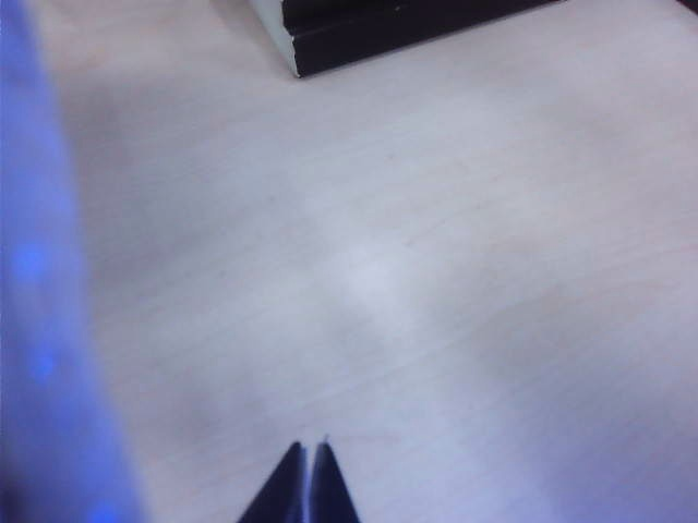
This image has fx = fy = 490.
the surface at (642, 242) z distance from camera: 9.8 in.
depth reading for the surface at (589, 33): 13.4 in.
line length the surface at (589, 33) to the surface at (587, 308): 8.5 in.
the surface at (300, 186) camera distance: 10.5 in.
the surface at (587, 308) depth value: 9.0 in.
the surface at (80, 135) distance from viewpoint: 11.4 in.
